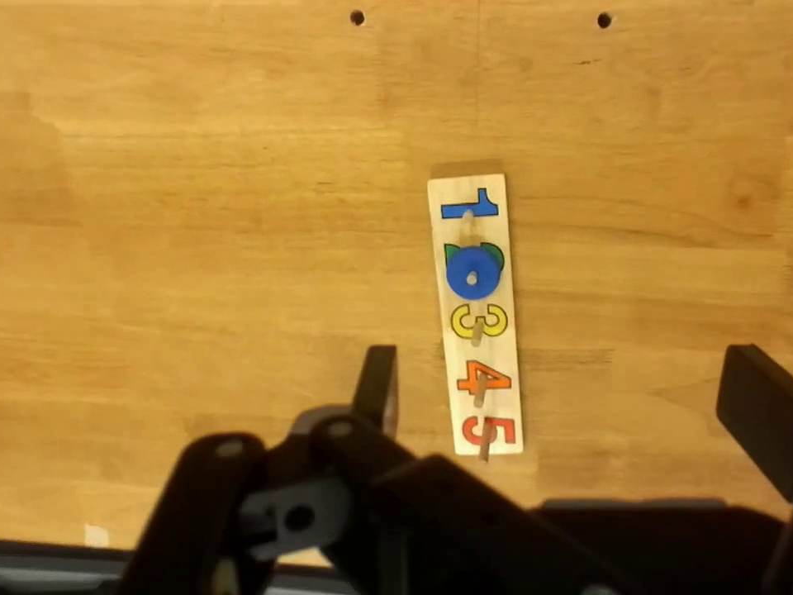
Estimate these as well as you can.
(1) Does the narrow wooden peg board stretch wider than 2 cm? Write 1 for yes and 0 for no.
Solution: 1
(2) Does the blue disk stretch wider than 9 cm? Write 1 for yes and 0 for no.
Solution: 0
(3) How long is the narrow wooden peg board from one end to the other? Reply in plain English.
Solution: My estimate is 21.7 cm.
(4) What is the distance between the narrow wooden peg board near 466,199 and the blue disk near 470,261, measured point to point? Reply in plain English.
Solution: Close to 4.3 cm.
